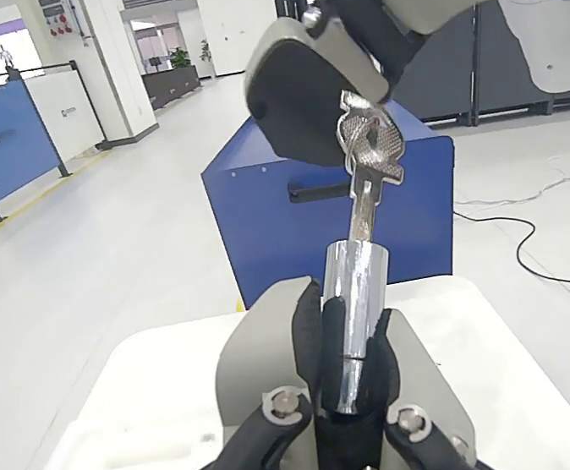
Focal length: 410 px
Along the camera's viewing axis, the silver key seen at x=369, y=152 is 13.1 cm out.
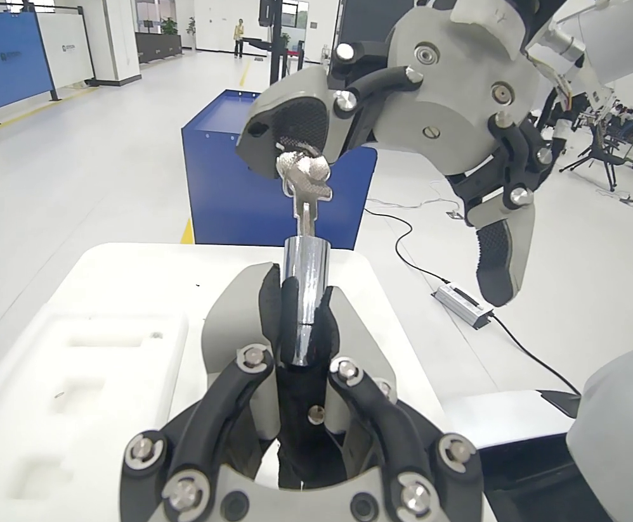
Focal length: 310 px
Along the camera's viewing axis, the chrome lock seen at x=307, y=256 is 11.8 cm out.
